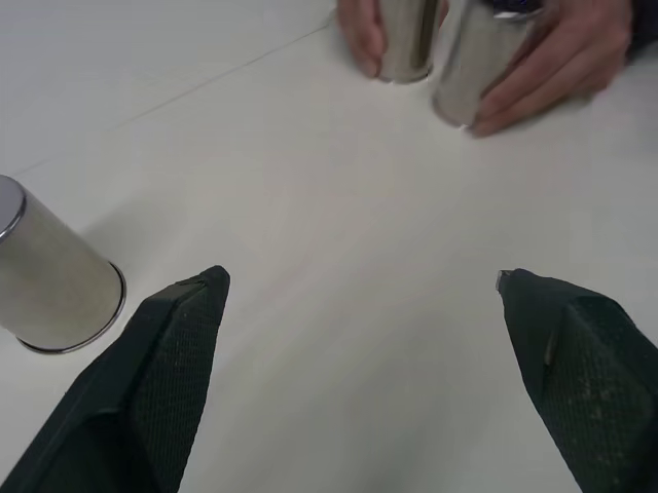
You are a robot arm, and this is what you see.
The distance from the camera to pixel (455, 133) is 0.296 metres.
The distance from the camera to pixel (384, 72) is 0.322 metres.
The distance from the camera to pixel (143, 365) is 0.060 metres.
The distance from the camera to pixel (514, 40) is 0.240 metres.
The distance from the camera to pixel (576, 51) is 0.251 metres.
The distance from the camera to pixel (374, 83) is 0.327 metres.
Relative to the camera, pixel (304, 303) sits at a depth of 0.219 metres.
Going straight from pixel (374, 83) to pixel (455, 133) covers 0.080 metres.
